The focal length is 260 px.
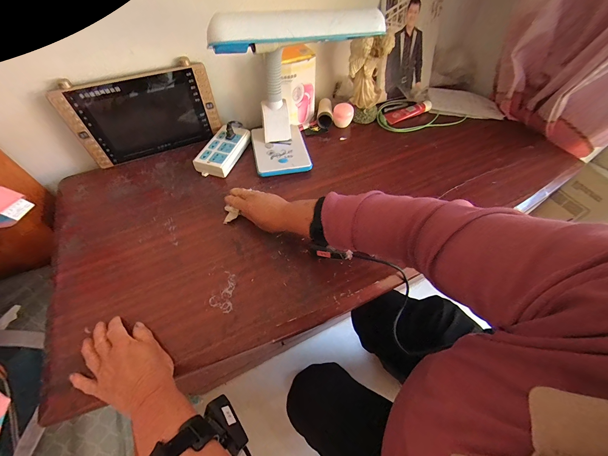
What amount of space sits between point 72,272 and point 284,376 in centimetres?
72.8

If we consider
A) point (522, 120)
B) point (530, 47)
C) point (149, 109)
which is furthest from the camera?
point (149, 109)

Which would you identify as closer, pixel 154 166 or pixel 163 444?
pixel 163 444

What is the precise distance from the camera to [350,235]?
15.12 inches

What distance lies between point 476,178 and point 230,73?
640mm

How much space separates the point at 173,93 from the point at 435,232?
36.21 inches

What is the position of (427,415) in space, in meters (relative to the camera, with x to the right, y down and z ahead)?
(0.128, 0.193, 0.268)

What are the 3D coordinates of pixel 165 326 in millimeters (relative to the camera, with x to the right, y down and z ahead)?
(-221, 158, 415)

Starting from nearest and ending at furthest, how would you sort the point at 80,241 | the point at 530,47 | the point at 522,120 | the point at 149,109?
the point at 80,241 < the point at 530,47 < the point at 522,120 < the point at 149,109

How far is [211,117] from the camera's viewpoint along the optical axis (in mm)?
643

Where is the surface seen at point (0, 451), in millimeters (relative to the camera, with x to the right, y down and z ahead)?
(-485, 357, 415)

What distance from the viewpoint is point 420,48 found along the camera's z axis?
0.76m

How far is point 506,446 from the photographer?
7.73 inches

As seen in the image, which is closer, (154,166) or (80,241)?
(80,241)

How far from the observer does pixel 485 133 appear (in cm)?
67.3

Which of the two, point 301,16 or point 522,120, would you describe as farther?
point 522,120

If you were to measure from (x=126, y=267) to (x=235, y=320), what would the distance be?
0.23m

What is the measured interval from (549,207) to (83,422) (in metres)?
1.44

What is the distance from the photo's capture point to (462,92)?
0.81 meters

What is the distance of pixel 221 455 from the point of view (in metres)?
0.29

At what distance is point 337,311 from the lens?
43.6 cm

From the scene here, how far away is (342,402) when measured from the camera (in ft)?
1.80

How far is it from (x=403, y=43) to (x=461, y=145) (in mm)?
338
